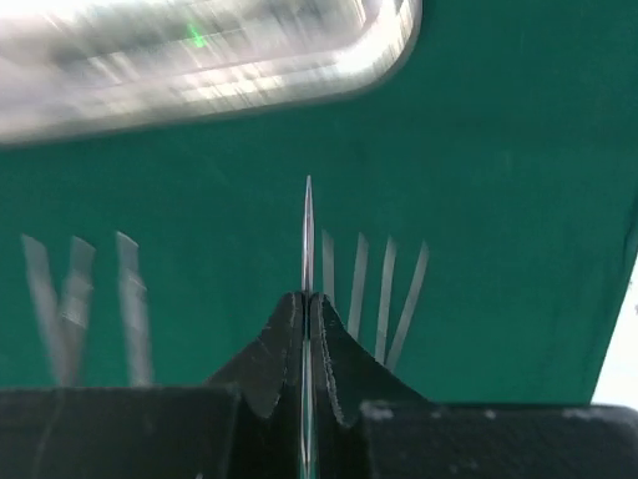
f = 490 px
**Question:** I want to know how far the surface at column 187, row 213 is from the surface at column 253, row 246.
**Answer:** roughly 3.8 cm

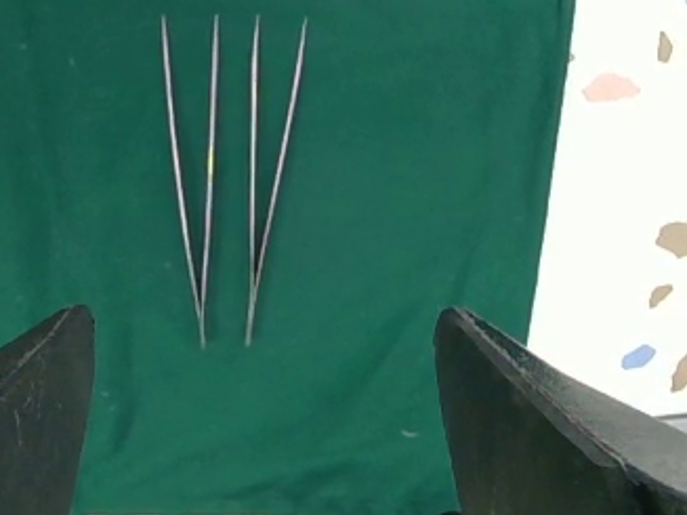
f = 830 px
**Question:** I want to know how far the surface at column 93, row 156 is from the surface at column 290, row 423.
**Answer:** roughly 14.5 cm

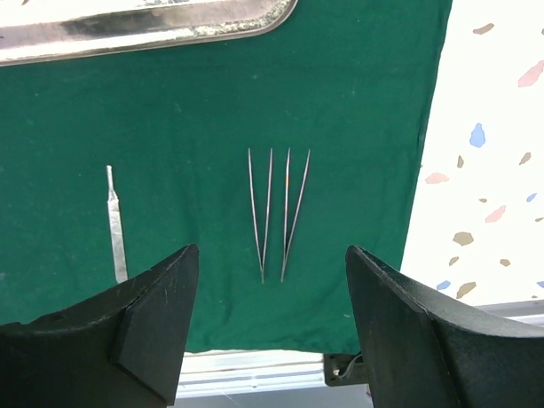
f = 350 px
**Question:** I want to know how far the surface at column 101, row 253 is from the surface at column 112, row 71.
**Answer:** roughly 16.3 cm

